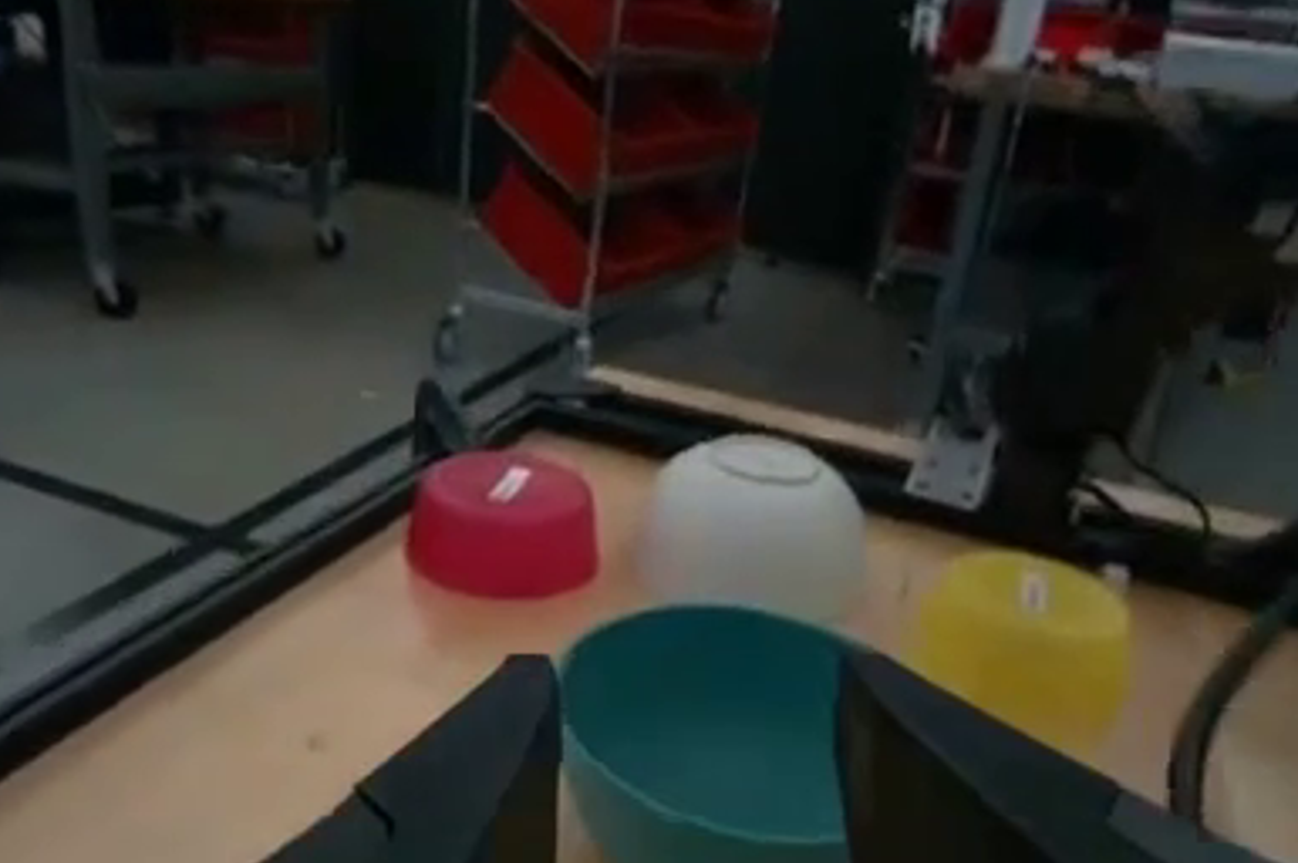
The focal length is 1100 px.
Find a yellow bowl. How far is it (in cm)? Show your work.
Pixel: (1019, 642)
Opposite edges: (933, 591), (1123, 686)
Size in the image = sqrt((1123 - 933)^2 + (686 - 591)^2) = 212 px
True size ≈ 10.5 cm
Distance from the camera = focal length * true size / size in the image = 1100 * 10.5 / 212 = 54.5 cm
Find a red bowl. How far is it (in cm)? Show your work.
Pixel: (504, 520)
Opposite edges: (409, 525), (595, 525)
Size in the image = 595 - 409 = 186 px
True size ≈ 10.6 cm
Distance from the camera = focal length * true size / size in the image = 1100 * 10.6 / 186 = 62.7 cm
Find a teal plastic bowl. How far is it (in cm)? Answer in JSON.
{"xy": [696, 686], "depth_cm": 48.3}
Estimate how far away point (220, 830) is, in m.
0.42
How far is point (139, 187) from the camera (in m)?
4.00
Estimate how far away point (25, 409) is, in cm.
255.3
